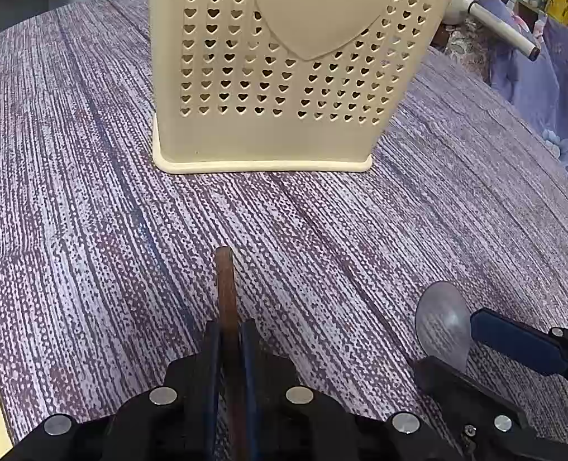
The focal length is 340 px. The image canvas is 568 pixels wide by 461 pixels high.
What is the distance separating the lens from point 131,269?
5.27 inches

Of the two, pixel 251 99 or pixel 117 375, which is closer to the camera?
pixel 117 375

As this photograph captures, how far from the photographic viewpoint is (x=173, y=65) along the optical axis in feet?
0.411

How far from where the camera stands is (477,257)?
19.0cm

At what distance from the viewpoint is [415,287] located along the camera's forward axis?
16.4cm

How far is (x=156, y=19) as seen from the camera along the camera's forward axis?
10.7 centimetres

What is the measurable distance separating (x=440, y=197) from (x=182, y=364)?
0.637 feet

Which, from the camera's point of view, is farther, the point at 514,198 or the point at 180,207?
the point at 514,198

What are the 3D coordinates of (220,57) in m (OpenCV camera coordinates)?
(-0.024, -0.072, 0.128)

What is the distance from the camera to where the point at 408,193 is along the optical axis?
207mm

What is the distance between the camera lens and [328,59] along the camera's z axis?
140 millimetres

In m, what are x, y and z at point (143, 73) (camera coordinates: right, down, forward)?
(-0.104, -0.123, 0.229)

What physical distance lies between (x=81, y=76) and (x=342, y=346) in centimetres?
26.2

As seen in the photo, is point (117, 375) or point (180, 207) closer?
point (117, 375)

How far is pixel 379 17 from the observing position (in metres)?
0.125

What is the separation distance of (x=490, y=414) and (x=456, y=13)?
0.808 m

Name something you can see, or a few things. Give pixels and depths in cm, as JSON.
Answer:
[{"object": "purple-patterned table", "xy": [95, 179], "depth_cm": 15.8}, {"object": "spoon", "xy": [441, 320], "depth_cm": 13.9}, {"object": "cream utensil holder", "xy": [284, 34], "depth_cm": 12.5}, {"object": "brown chopstick", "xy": [225, 281], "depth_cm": 13.6}]

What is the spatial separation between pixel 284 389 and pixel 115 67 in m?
0.265
